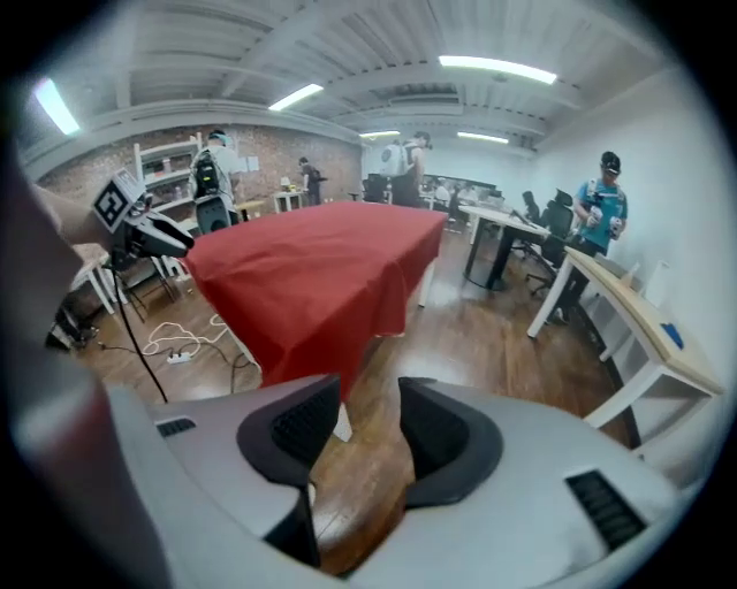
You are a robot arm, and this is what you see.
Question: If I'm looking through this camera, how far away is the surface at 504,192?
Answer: Looks like 4.006 meters.

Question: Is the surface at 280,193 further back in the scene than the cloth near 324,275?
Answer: Yes.

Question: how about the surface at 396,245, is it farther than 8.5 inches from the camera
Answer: Yes.

